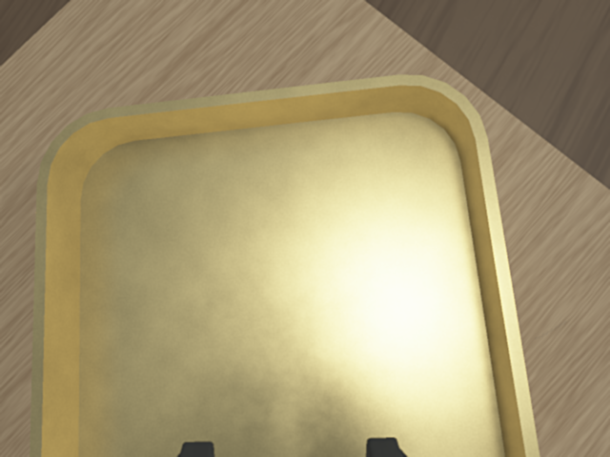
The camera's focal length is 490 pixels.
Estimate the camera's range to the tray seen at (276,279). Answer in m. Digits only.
0.248

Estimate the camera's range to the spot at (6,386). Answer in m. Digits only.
0.251

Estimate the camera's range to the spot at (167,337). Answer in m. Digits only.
0.246

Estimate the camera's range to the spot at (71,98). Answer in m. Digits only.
0.280

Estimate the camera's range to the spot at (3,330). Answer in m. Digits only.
0.257

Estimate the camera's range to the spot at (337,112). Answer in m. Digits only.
0.255

